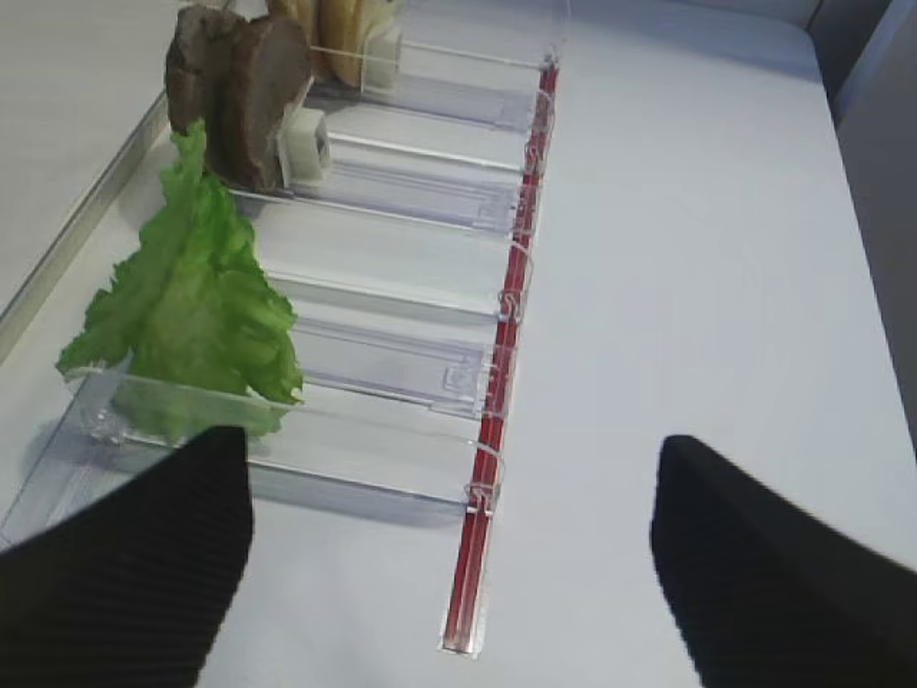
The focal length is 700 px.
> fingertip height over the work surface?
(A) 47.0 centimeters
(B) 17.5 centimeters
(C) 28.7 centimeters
B
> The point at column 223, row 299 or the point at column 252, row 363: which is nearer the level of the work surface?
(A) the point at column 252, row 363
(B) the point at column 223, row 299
A
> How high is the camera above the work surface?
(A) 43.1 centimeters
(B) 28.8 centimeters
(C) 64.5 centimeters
B
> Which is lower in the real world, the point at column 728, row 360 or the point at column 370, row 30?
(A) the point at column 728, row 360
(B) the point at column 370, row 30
A
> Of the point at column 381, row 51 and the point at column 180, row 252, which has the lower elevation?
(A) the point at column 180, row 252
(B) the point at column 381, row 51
B
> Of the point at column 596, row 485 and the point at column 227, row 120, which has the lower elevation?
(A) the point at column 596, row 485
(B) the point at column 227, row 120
A
